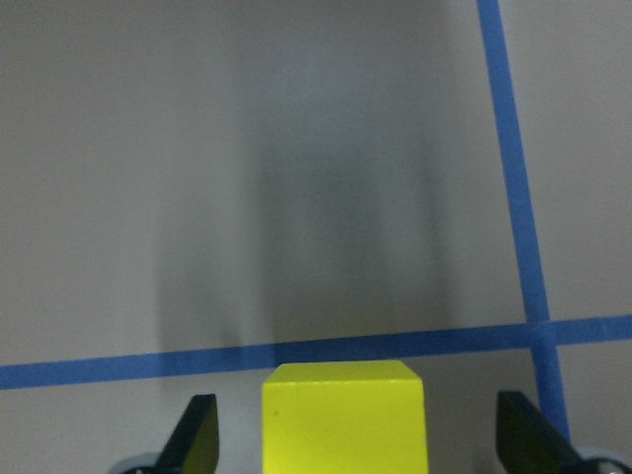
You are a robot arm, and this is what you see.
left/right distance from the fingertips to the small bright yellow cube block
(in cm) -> left 0.7
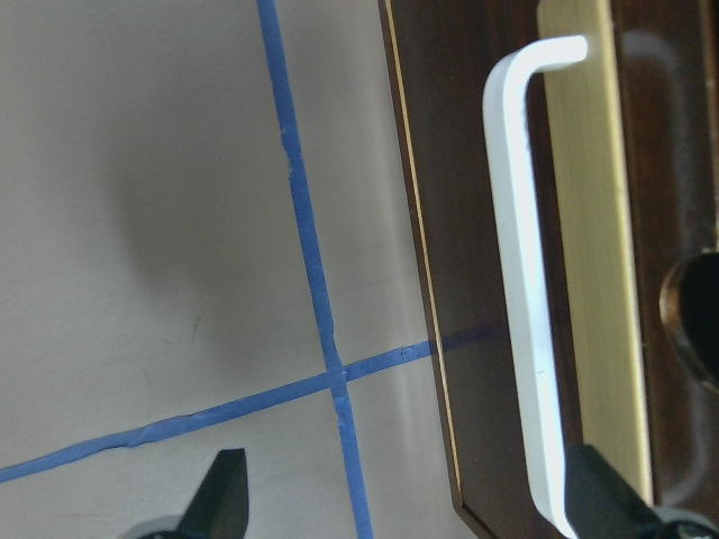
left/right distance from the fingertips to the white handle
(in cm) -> right 3.0
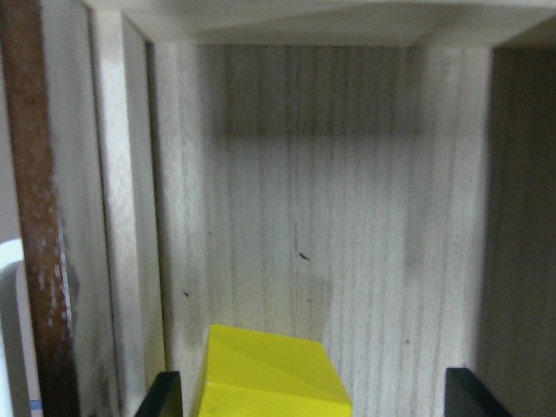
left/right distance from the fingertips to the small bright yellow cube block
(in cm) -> left 1.3
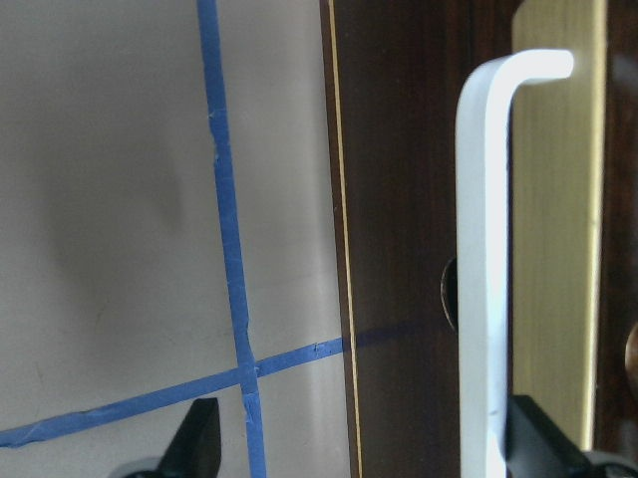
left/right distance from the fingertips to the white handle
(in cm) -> right 3.2
